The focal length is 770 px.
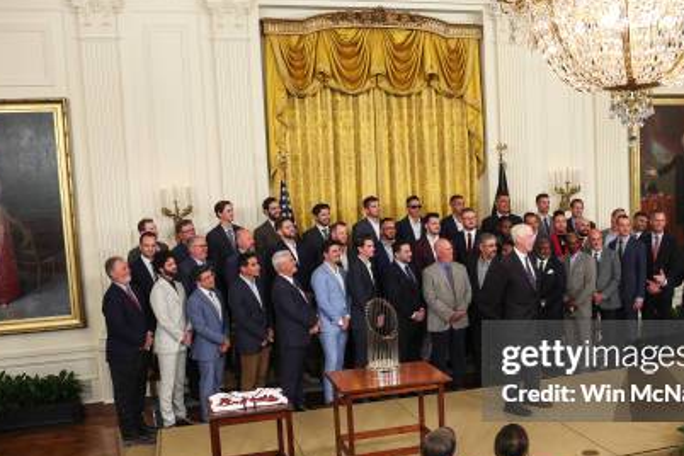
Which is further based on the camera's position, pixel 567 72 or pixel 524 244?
pixel 524 244

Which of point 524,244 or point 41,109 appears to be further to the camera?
point 41,109

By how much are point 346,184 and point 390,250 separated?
5.95 ft

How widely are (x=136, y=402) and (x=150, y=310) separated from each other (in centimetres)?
97

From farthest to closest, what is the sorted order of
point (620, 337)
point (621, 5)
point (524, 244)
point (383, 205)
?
point (383, 205)
point (620, 337)
point (524, 244)
point (621, 5)

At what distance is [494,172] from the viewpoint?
10559 millimetres

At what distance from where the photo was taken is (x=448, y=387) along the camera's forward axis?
826 cm

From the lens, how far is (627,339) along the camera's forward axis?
8.74 m

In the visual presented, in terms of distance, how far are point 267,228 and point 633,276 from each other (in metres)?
4.27

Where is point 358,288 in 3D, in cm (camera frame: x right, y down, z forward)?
(17, 62, 790)

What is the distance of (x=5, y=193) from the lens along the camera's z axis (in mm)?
8951

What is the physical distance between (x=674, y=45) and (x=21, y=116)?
698 centimetres

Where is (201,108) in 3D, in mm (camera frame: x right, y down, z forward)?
(-1702, -1458, 9545)

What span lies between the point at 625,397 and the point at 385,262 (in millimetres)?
2873

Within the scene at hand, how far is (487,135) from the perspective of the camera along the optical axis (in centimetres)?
1061

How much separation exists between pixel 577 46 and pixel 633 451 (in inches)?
129

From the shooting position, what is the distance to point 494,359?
26.2 ft

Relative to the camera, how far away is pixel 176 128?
31.1 ft

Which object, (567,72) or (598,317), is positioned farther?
(598,317)

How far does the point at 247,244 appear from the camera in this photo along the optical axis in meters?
8.05

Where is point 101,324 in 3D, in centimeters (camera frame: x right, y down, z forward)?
(-284, 114, 924)

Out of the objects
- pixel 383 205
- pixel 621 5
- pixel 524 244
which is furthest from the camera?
pixel 383 205

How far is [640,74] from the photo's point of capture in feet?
17.5
